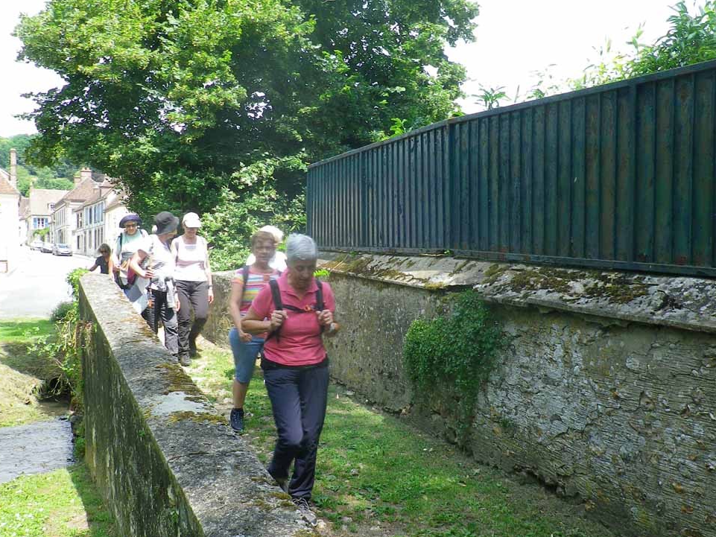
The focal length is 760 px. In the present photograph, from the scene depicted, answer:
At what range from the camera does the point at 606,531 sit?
14.7 ft

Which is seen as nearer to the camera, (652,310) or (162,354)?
(652,310)

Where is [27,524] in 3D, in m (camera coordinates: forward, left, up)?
(5.01, 2.21, -1.72)

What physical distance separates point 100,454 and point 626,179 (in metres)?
4.24

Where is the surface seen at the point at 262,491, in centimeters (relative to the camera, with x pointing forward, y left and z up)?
(275, 35, -82)

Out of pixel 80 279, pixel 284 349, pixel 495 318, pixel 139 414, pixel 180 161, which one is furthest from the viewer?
pixel 180 161

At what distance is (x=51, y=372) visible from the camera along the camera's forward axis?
38.1 feet

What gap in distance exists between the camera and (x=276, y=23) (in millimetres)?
15577

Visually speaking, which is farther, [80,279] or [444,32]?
[444,32]

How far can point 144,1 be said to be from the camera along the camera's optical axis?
52.6 ft

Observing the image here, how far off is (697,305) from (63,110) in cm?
1528

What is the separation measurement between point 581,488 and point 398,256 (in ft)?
12.9

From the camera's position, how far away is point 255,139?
16.9m

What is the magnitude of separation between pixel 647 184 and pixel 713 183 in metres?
0.52

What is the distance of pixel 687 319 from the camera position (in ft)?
12.9

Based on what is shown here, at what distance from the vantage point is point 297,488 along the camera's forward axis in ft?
15.5

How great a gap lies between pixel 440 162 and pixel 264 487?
5039 mm

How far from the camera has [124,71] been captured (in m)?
15.6

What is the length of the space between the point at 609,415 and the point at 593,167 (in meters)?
1.71

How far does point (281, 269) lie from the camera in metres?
6.24

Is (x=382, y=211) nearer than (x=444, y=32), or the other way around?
(x=382, y=211)

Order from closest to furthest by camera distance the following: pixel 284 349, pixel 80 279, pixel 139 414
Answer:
1. pixel 139 414
2. pixel 284 349
3. pixel 80 279

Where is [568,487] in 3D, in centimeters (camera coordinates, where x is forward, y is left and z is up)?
(490, -138, -143)
